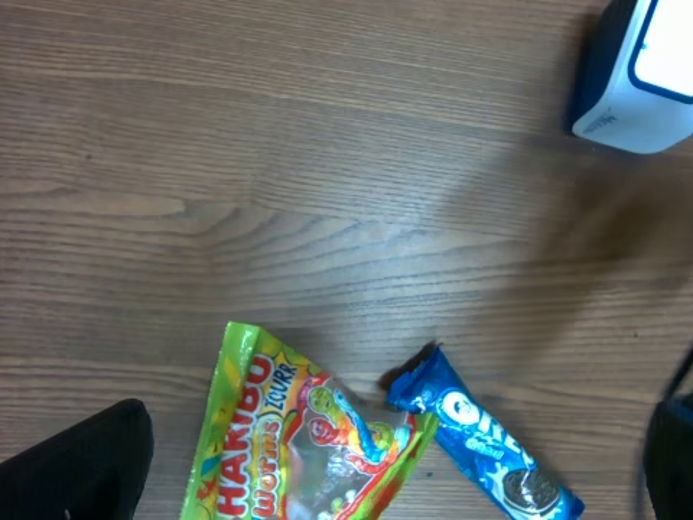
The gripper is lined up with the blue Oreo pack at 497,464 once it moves 79 millimetres to the right and 219 millimetres down.
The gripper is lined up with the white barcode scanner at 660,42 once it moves 199 millimetres to the right and 67 millimetres up.
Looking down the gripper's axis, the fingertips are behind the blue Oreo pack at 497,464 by 179 millimetres.
